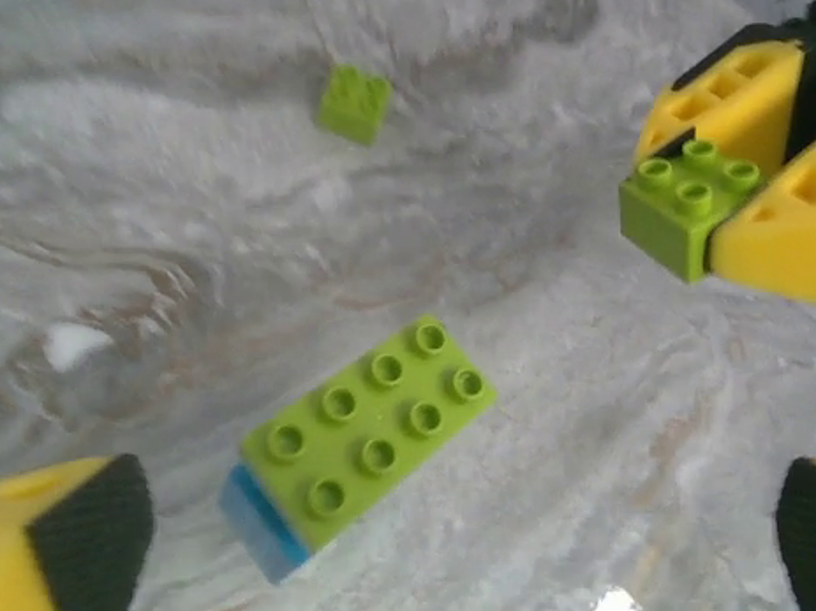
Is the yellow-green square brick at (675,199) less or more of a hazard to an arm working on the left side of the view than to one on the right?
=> Less.
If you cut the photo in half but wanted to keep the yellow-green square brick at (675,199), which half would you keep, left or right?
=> Right.
